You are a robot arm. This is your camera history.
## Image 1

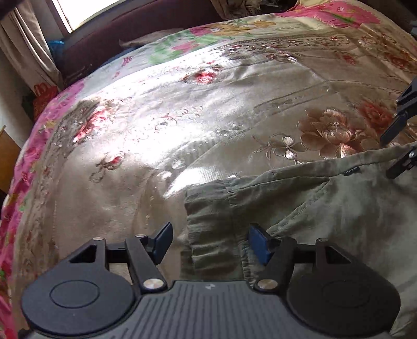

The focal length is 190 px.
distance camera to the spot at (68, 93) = 68.8 cm
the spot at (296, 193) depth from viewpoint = 16.6 cm
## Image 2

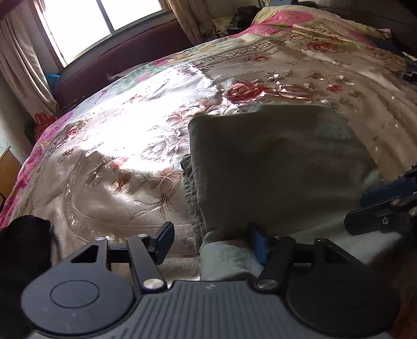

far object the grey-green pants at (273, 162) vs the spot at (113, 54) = the spot at (113, 54)
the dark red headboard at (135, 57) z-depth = 161.6 cm
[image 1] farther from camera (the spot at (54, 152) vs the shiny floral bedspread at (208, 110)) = the spot at (54, 152)
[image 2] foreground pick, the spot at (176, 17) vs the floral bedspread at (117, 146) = the floral bedspread at (117, 146)
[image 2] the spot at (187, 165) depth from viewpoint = 20.0 cm
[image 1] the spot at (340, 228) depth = 13.4 cm
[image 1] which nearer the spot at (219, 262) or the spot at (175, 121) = the spot at (219, 262)
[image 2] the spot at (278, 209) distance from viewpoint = 14.2 cm
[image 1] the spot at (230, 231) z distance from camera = 15.4 cm
